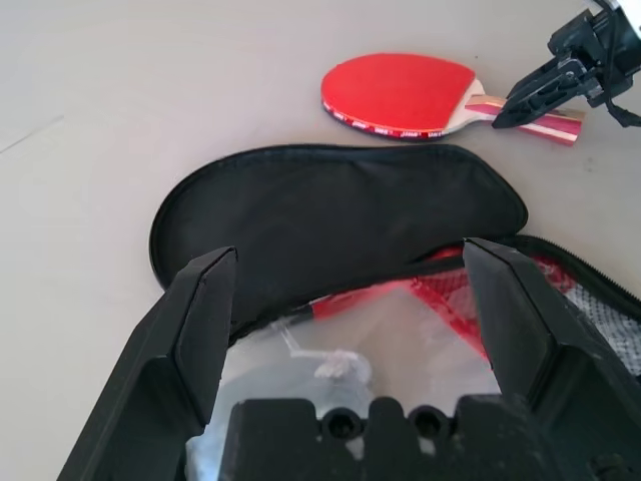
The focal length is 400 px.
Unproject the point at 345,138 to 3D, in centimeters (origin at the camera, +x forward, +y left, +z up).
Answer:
(40.3, -2.4, 10.5)

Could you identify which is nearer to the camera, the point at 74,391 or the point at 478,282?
the point at 478,282

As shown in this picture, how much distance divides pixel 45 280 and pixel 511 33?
660 millimetres

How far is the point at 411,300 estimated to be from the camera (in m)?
0.27

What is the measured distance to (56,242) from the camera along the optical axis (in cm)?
31.1

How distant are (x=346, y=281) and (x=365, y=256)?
0.03 m

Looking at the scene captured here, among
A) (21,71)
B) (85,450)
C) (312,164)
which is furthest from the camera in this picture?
(21,71)

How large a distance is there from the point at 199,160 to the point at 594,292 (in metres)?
0.34

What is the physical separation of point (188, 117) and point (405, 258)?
292 mm

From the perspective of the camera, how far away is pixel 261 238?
0.991 feet

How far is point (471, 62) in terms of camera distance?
0.52m

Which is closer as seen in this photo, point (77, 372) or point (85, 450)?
point (85, 450)

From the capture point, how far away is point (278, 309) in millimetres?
258

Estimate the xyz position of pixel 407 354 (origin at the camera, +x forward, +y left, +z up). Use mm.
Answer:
(245, -53, -70)

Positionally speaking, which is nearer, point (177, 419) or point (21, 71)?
point (177, 419)

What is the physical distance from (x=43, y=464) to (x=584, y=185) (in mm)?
437

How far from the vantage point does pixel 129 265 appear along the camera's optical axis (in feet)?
0.97

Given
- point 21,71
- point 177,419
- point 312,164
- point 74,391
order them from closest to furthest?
point 177,419, point 74,391, point 312,164, point 21,71

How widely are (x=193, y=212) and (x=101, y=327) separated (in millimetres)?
109

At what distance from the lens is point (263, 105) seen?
447 millimetres

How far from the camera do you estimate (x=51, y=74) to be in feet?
1.62

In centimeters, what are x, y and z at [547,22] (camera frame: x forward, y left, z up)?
(60.8, -35.0, 34.0)

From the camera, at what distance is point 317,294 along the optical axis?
0.26 m
